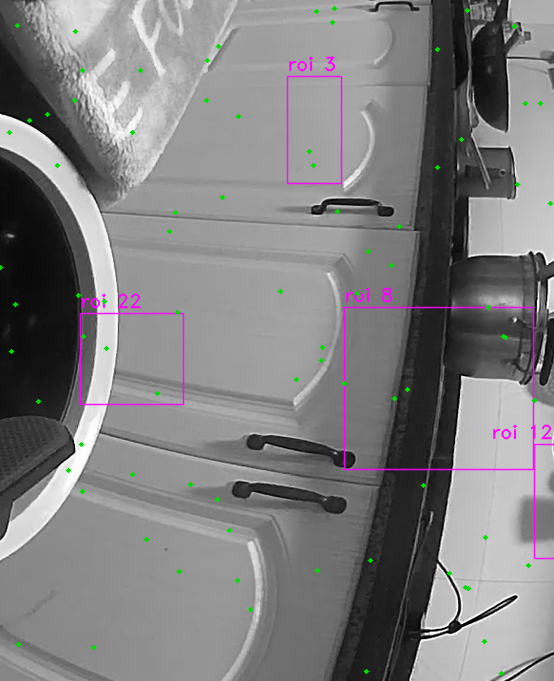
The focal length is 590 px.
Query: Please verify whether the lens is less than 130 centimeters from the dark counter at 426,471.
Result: Yes
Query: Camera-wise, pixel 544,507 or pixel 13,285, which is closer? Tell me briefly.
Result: Pixel 13,285 is nearer the lens.
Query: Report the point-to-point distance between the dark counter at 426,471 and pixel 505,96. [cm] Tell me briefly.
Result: ~115.5 centimeters
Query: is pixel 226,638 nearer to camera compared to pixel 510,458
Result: Yes
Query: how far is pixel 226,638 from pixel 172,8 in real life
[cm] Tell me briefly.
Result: approx 58.5 centimeters
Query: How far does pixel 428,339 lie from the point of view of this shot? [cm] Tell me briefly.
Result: About 71.0 centimeters.
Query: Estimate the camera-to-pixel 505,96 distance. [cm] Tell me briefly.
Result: That's 135.8 centimeters.
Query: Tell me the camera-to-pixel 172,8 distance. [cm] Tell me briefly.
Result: Depth: 33.8 centimeters.
